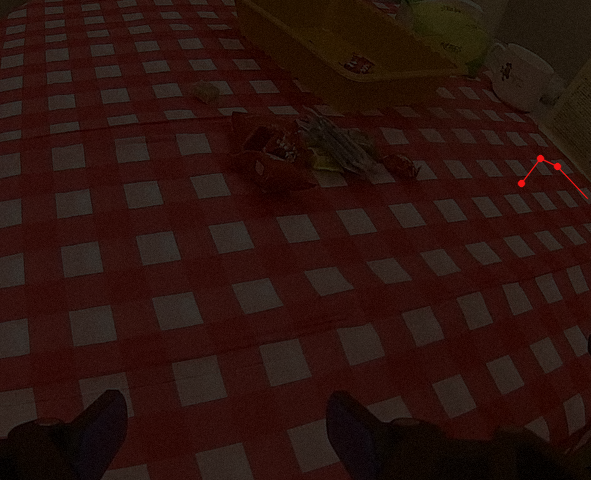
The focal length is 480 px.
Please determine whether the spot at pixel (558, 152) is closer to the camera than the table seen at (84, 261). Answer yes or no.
no
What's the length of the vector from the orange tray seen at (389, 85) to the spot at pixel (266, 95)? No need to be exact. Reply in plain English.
approx 14 centimeters
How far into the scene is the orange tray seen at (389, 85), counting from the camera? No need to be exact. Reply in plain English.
That's 51 centimeters.
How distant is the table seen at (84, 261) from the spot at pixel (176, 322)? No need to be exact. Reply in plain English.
About 8 centimeters.
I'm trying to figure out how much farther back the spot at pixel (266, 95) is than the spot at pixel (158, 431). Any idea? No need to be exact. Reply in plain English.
27 centimeters more distance.
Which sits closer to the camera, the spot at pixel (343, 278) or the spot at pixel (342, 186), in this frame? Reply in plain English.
The spot at pixel (343, 278) is closer.
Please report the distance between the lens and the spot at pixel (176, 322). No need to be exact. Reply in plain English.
30 centimeters or so.
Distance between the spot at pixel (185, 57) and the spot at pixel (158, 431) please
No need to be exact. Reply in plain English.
Approximately 44 centimeters.
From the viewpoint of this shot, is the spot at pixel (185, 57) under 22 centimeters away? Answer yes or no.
no
